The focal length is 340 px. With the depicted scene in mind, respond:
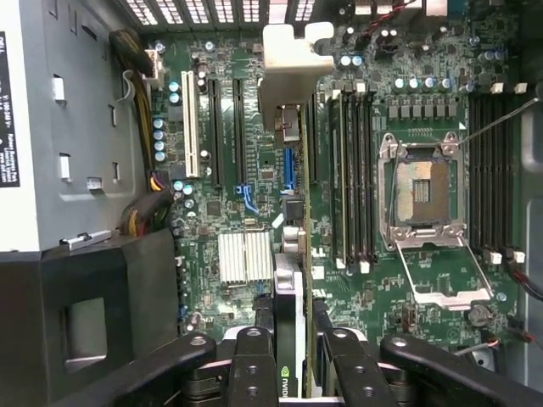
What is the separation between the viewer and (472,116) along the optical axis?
11.27 inches

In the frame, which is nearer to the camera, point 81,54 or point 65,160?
point 65,160

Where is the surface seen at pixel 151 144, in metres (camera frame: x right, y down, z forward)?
(-0.099, -0.052, 0.277)

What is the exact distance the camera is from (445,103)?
289 mm

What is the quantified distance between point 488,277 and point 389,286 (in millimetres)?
92

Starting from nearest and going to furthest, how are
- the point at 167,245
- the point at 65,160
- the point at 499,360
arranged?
the point at 65,160, the point at 167,245, the point at 499,360

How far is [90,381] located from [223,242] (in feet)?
0.47

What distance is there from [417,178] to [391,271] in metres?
0.09

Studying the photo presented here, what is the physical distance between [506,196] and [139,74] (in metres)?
0.32

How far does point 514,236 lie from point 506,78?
13.9cm

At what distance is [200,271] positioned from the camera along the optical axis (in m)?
0.29

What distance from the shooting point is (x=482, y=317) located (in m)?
0.29

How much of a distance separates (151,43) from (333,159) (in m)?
0.18

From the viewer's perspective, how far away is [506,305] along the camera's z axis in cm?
30.2

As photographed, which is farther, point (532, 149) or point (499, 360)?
point (499, 360)

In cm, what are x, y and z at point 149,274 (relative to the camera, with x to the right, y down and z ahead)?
(-7.6, 4.2, 20.8)

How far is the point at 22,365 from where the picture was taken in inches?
5.64

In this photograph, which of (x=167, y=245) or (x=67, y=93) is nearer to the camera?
(x=67, y=93)

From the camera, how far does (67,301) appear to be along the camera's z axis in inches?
5.92

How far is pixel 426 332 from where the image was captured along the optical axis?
11.85 inches

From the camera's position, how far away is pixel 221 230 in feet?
0.95

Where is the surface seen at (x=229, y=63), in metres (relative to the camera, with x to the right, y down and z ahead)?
(-0.035, -0.123, 0.282)

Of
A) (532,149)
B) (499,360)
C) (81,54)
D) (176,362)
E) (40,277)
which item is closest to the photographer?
(176,362)
